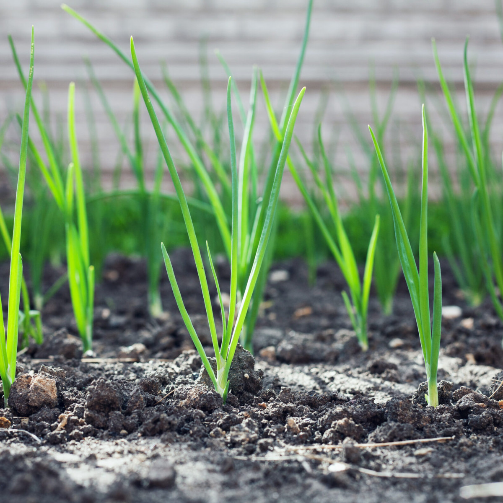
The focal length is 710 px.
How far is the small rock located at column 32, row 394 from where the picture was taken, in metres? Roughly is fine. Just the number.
0.40

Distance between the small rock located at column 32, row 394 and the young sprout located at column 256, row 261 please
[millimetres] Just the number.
148

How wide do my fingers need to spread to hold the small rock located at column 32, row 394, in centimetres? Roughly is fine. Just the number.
3

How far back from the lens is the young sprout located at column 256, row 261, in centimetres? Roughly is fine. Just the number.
40

